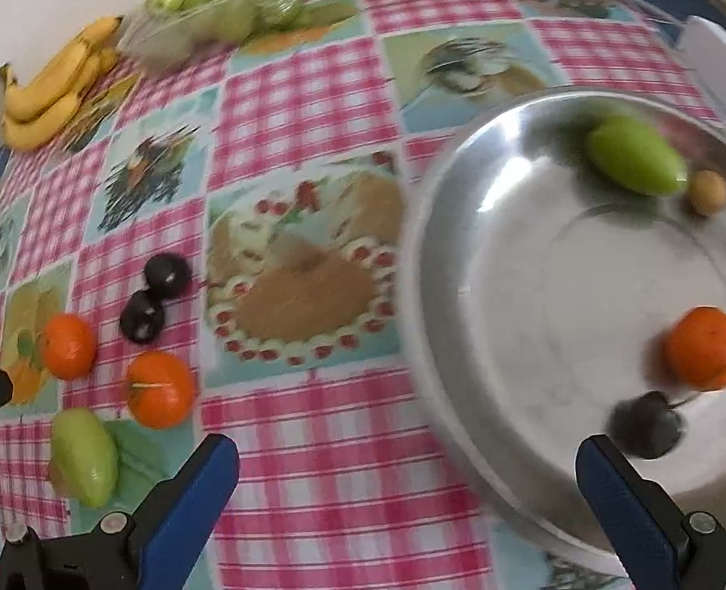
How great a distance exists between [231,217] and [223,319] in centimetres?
6.1

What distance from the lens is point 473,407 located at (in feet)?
0.452

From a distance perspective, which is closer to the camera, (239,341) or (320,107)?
(239,341)

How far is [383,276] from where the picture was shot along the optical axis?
0.183 metres

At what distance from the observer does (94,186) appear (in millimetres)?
270

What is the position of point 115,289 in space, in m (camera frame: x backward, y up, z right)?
(-0.219, 0.006, -0.158)

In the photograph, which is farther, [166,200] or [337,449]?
[166,200]

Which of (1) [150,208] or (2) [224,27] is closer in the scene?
(1) [150,208]

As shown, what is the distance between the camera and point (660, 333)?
0.144 meters

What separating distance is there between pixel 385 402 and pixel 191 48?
34.7cm

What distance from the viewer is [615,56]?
0.707 feet

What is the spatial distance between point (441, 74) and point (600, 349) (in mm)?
194

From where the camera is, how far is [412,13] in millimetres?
265

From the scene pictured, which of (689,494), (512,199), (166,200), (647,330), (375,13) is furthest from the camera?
(375,13)

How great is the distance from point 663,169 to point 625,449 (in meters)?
0.134

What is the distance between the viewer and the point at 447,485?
5.57 inches

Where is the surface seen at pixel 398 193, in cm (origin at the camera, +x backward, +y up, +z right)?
(-19.8, 5.2, 1.8)

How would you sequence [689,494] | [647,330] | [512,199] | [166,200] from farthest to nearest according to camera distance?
1. [166,200]
2. [512,199]
3. [647,330]
4. [689,494]

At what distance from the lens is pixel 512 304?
0.536ft

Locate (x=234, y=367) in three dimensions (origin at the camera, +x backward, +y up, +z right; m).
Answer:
(-0.181, -0.033, -0.062)

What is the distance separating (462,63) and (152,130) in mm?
243

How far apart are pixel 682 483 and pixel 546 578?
0.072 m

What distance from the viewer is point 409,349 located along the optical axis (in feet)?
0.440
